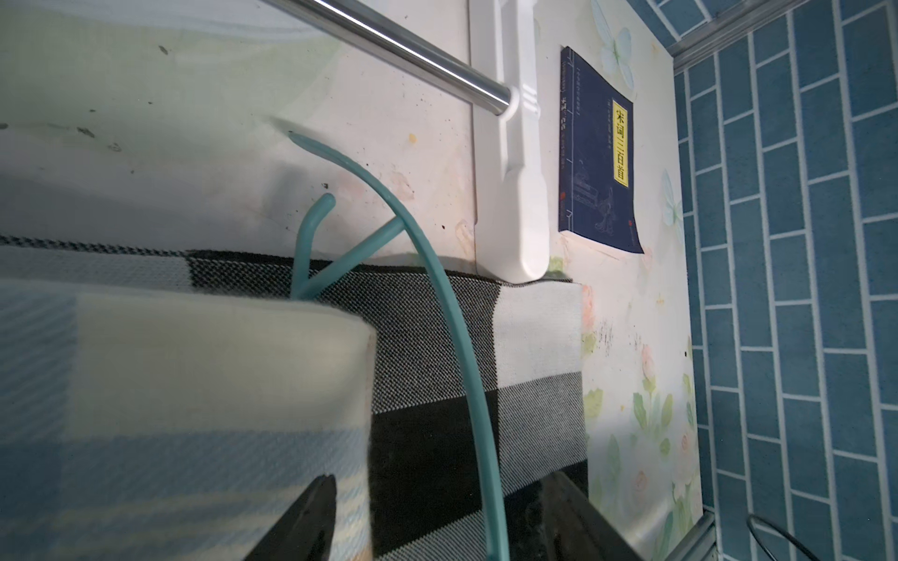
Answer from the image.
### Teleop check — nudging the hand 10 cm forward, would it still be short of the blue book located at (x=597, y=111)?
Yes

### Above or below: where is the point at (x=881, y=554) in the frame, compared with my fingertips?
Below

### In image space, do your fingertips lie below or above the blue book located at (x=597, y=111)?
Below

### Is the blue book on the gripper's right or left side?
right

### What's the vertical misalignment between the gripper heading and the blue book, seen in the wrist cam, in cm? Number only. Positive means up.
10.6

